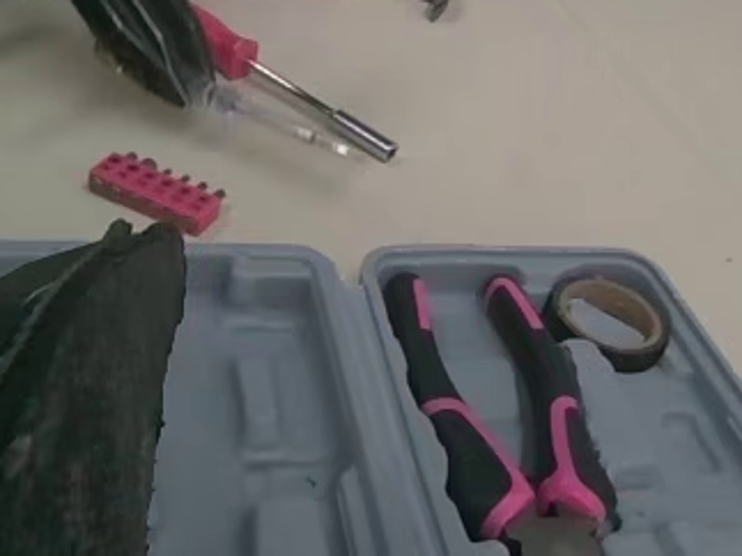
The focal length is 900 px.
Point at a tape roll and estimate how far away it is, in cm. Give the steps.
Position in the image: (635, 352)
Edge pixels: (557, 290), (662, 351)
Span in pixels = √((662 − 557)² + (351 − 290)²) = 121 px
Physical span ≈ 4.2 cm
Distance from the camera = focal length × physical span ÷ span in pixels = 900 × 4.2 ÷ 121 = 31.2 cm
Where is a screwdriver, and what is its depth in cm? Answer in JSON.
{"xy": [237, 53], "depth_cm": 40.7}
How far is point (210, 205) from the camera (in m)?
0.32
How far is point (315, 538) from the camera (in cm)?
21.6
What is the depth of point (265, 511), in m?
0.22
